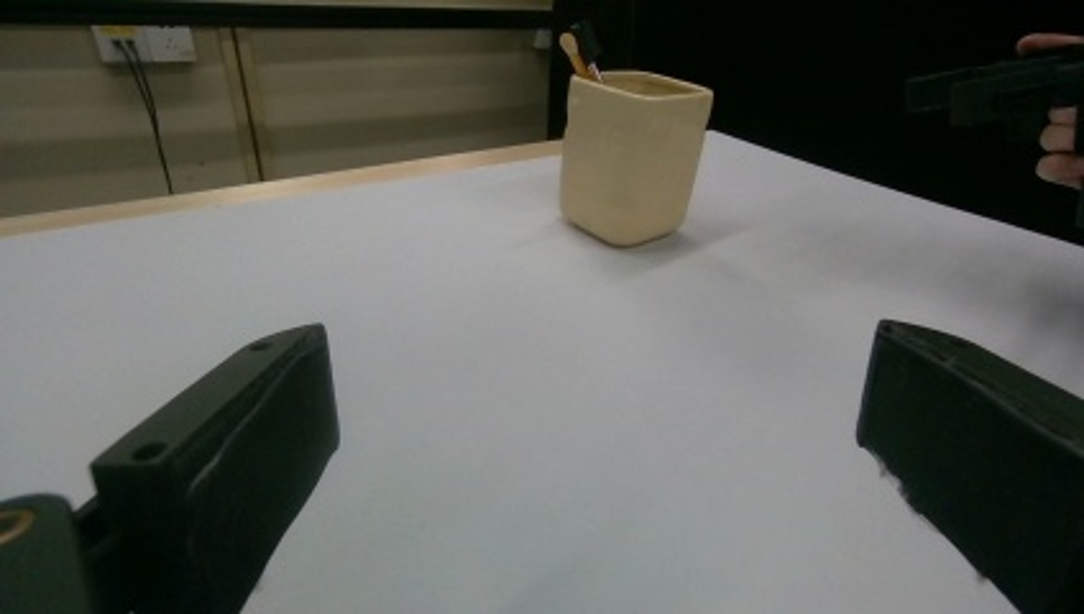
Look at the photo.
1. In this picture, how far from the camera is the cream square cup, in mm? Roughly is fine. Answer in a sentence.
The estimated depth of the cream square cup from the camera is 359 mm.
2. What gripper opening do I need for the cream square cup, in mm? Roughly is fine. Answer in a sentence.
The width of the cream square cup is 100 mm.
